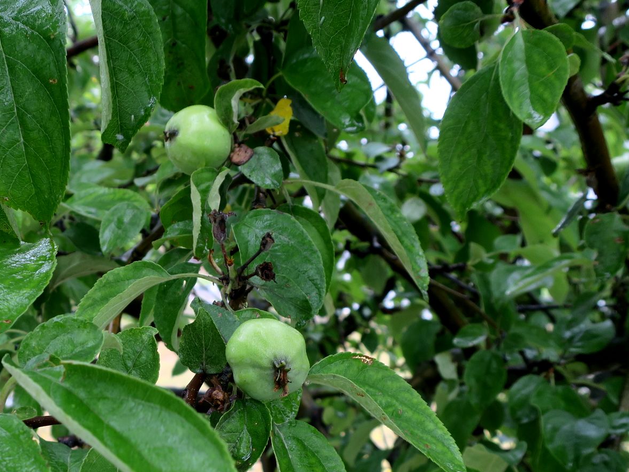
Measured from the camera, the farther of the green apple near [267, 358] and the green leaf near [144, 439] is the green apple.
Of the spot at pixel [189, 142] and the spot at pixel [361, 18], the one in front from the camera's view is the spot at pixel [361, 18].
The z-distance from the camera to the spot at pixel [494, 134] is five hundred twenty-eight millimetres.
The distance between the lens and the spot at pixel [448, 27] is five hundred seventy-eight millimetres.
The real-world distance between the green leaf near [144, 439] and the green apple near [267, 358] is approximately eighty-five millimetres.
